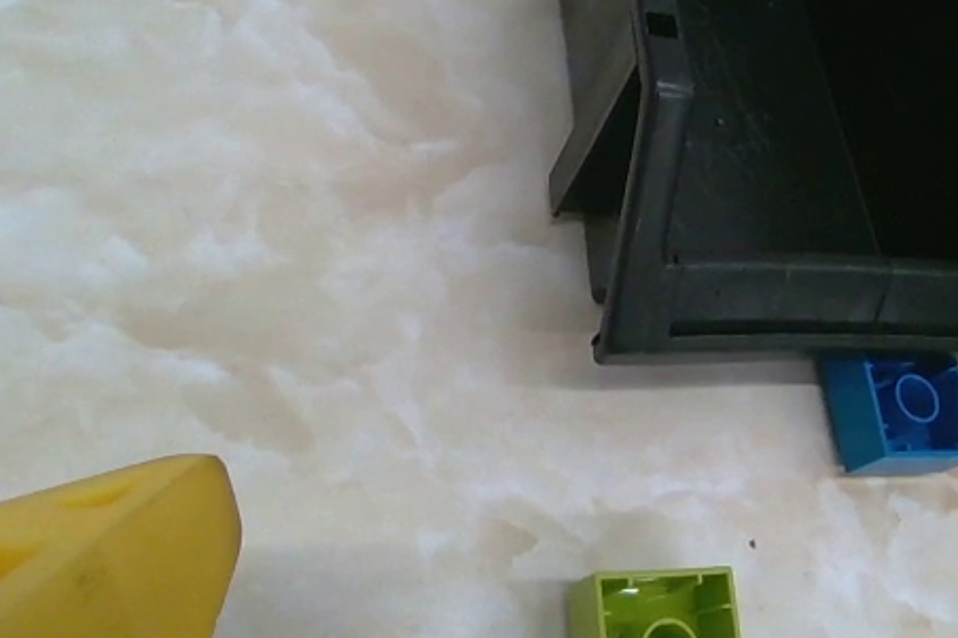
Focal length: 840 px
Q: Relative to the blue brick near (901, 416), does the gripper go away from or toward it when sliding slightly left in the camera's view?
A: Away from
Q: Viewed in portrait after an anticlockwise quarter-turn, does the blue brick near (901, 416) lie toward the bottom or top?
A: Top
